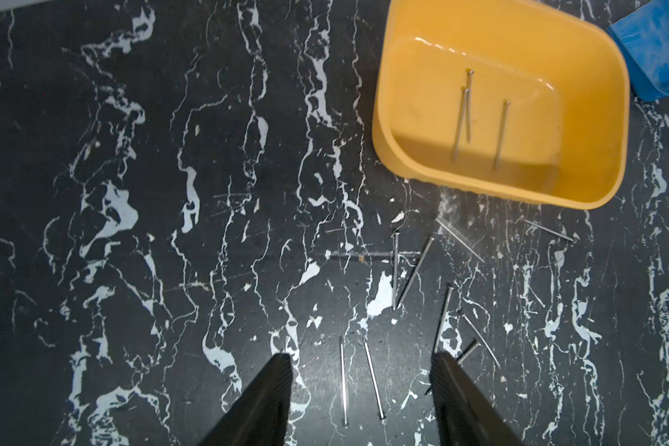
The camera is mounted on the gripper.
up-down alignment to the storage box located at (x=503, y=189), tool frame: 0.013 m up
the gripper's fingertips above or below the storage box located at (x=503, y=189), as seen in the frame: below
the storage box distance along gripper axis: 0.137 m
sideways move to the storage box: 0.114 m right
